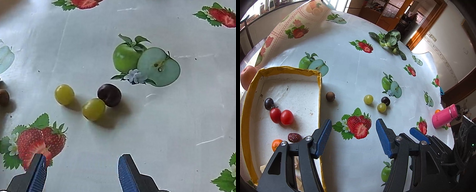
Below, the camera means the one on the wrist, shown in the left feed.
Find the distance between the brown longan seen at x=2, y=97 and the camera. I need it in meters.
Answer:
0.222 m
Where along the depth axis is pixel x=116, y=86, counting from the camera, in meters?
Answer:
0.237 m
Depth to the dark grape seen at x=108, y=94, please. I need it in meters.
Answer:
0.212 m
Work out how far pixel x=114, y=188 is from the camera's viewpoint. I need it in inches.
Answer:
6.6 in
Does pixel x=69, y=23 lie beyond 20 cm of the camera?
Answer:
yep
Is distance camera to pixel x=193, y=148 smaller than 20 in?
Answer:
yep
